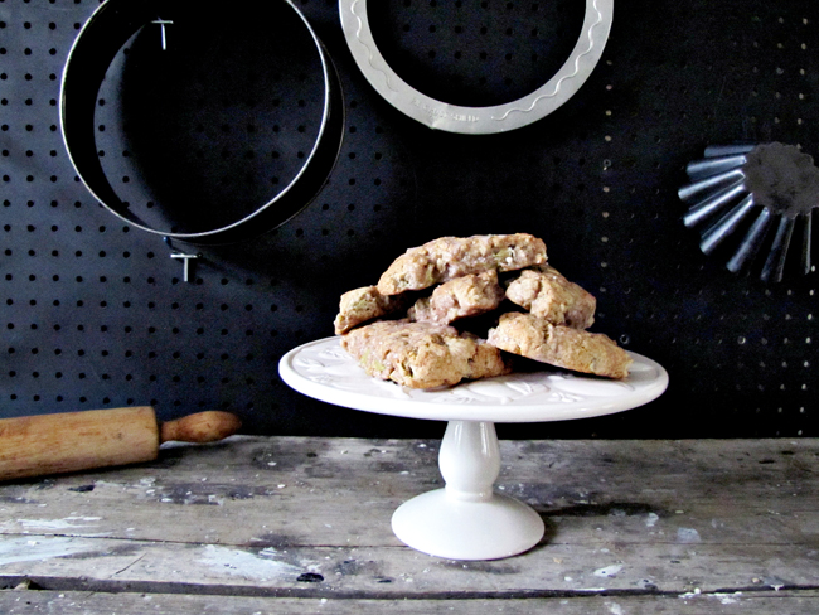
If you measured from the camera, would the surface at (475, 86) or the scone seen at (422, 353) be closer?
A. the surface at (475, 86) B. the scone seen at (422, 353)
B.
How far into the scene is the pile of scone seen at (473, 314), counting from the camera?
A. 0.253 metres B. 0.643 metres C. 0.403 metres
B.
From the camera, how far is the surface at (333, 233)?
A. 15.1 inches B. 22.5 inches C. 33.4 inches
C.
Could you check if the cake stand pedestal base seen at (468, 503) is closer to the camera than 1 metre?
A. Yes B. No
A.
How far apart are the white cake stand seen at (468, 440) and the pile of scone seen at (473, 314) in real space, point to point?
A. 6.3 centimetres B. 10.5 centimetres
B.
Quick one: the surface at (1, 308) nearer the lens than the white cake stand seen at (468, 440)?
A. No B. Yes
A.
